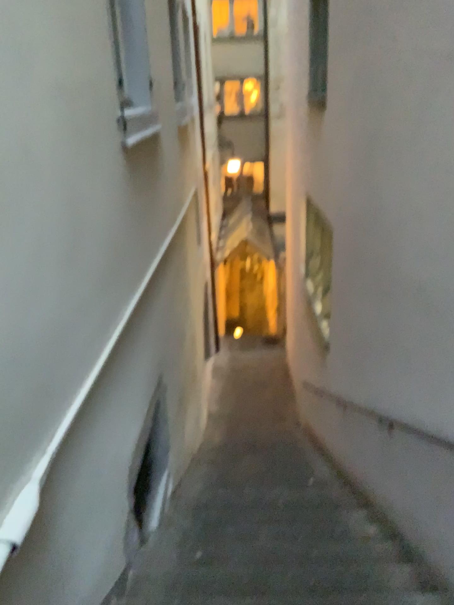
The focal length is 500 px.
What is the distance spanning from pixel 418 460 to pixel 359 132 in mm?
2364

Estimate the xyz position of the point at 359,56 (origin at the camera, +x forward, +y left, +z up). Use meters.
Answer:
(3.70, -0.99, 1.77)

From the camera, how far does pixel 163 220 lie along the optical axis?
4258 millimetres

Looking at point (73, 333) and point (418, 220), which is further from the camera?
point (418, 220)

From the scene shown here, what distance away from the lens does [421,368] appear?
8.61 feet

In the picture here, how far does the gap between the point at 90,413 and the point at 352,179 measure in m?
2.84

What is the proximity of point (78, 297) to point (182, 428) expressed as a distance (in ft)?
10.3

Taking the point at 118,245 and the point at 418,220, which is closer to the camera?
the point at 418,220

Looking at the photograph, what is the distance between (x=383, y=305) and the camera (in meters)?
3.24

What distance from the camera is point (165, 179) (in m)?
4.47

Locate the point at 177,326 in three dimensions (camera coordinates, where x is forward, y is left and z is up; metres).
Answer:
(4.77, 0.46, -0.29)

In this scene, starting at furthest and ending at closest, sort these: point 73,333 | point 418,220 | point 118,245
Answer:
point 118,245, point 418,220, point 73,333

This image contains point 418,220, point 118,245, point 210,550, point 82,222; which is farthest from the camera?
point 210,550

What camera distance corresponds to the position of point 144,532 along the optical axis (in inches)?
141

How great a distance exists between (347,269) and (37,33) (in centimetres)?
319

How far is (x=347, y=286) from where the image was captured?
14.4ft

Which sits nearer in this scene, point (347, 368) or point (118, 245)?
point (118, 245)

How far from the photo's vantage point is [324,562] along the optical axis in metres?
2.94

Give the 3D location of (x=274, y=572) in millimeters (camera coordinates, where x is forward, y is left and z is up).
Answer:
(2811, -271, -1548)

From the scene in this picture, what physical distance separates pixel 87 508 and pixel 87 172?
151 centimetres

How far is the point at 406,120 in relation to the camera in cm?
270

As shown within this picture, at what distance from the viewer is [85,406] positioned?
7.29 feet

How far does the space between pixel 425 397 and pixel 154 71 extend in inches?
139
